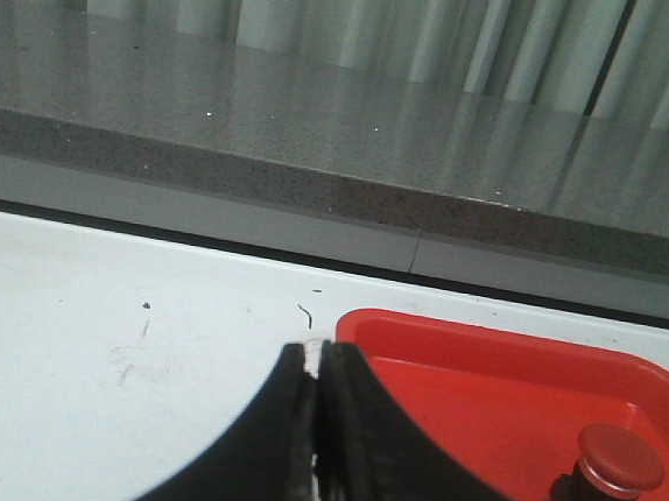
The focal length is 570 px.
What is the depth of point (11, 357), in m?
0.36
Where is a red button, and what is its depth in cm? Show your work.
Location: (626, 463)
Opposite edges: (580, 459), (656, 455)
Size in the image = sqrt((656 - 580)^2 + (459 - 455)^2) = 76 px
Physical size: about 3.5 cm
Distance = focal length * physical size / size in the image = 570 * 3.5 / 76 = 26.2 cm
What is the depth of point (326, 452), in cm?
9.7
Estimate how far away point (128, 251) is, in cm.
50.7
